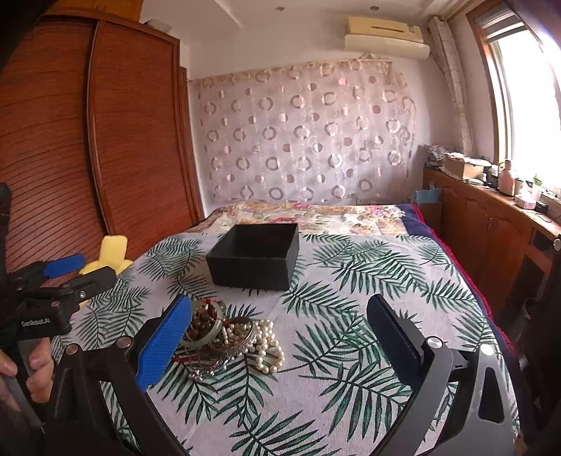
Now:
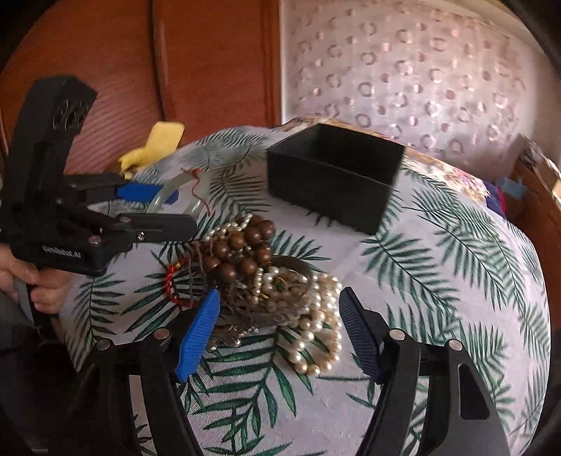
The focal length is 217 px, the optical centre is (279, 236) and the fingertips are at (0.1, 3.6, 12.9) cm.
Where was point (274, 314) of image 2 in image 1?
[238, 344]
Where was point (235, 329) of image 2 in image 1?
[220, 361]
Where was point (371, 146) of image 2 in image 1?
[272, 233]
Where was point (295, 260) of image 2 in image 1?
[243, 318]
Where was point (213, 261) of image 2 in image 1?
[195, 331]
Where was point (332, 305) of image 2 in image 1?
[269, 333]
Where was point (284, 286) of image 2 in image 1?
[240, 333]
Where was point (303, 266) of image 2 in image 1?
[248, 320]
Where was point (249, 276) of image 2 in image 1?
[219, 332]
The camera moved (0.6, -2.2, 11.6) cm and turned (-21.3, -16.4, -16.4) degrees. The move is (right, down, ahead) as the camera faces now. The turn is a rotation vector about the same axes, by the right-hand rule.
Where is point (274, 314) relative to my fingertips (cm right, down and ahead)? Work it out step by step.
In image 1: (238, 344)
Lens distortion: too large to triangulate
Depth by eye ≈ 12.1 cm
Right of the camera ≈ -0.3 cm
Down from the camera ≈ 4.5 cm
Offset = (right, down, depth) - fingertips = (-0.3, 4.5, 12.1) - (0.1, 3.6, 12.9) = (-0.4, 0.9, -0.8) cm
Between the fingers? yes
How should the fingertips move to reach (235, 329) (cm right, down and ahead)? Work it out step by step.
In image 1: (220, 361)
Lens distortion: too large to triangulate
Depth by eye ≈ 12.6 cm
Right of the camera ≈ -2.8 cm
Down from the camera ≈ 5.9 cm
Offset = (right, down, depth) - fingertips = (-2.8, 5.9, 12.6) - (0.1, 3.6, 12.9) = (-2.9, 2.3, -0.3) cm
Between the fingers? no
